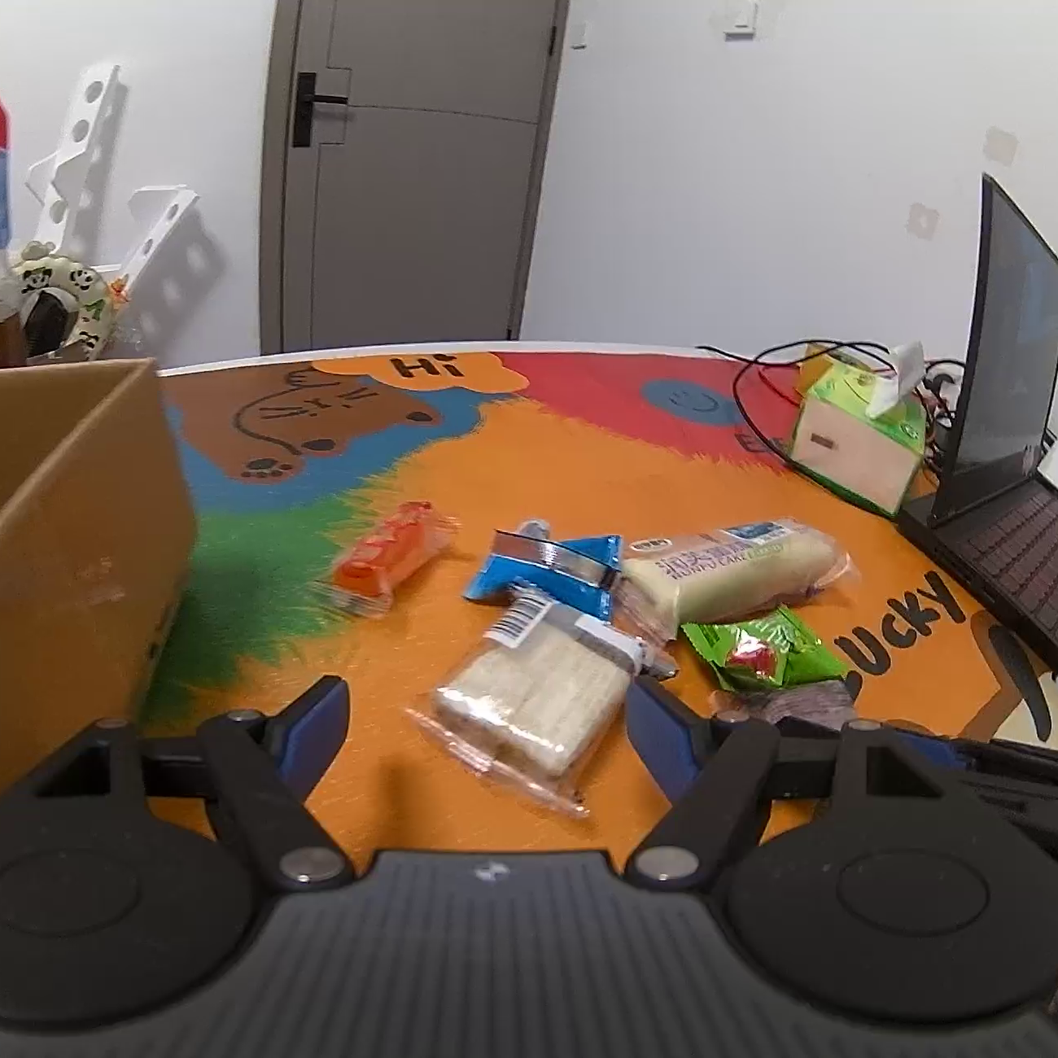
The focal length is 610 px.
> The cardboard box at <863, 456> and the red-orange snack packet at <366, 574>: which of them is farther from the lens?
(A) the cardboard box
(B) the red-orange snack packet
A
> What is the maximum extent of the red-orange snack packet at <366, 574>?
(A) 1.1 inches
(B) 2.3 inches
B
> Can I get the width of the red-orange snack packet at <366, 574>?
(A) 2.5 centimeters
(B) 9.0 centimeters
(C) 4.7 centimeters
A
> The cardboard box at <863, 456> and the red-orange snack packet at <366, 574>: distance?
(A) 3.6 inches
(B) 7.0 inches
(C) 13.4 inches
C
